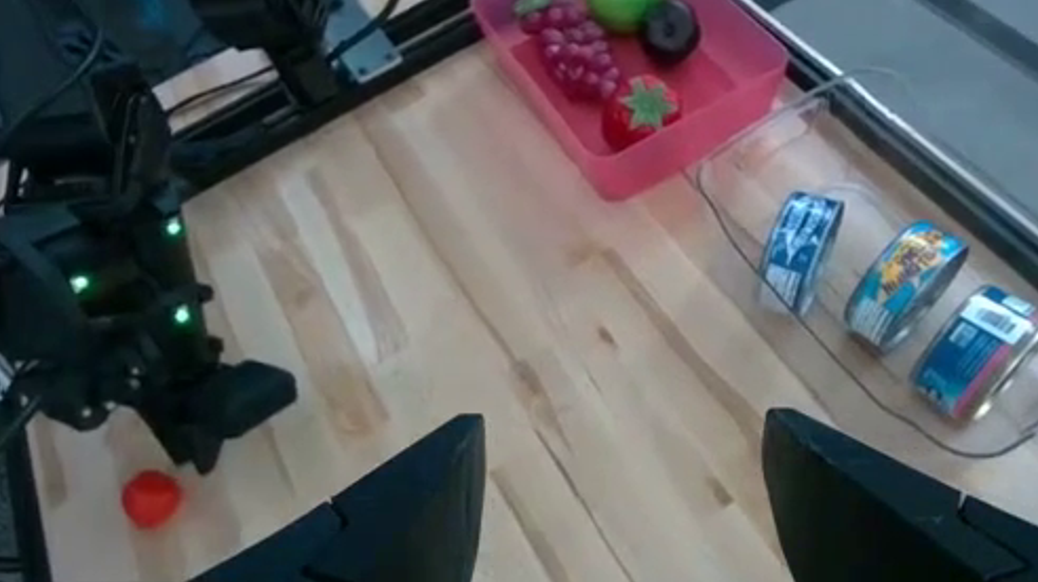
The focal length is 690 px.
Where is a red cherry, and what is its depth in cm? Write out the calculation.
Location: (152, 500)
Edges: (152, 469), (152, 528)
Apparent size = 528 - 469 = 59 px
Physical size ≈ 4.3 cm
Depth = focal length * physical size / apparent size = 690 * 4.3 / 59 = 50.3 cm
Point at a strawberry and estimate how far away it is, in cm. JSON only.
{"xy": [640, 108], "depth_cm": 55.4}
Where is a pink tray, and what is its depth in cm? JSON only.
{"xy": [716, 62], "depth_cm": 63.6}
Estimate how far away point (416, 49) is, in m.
0.694
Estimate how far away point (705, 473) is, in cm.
47.0
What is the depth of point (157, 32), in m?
2.179
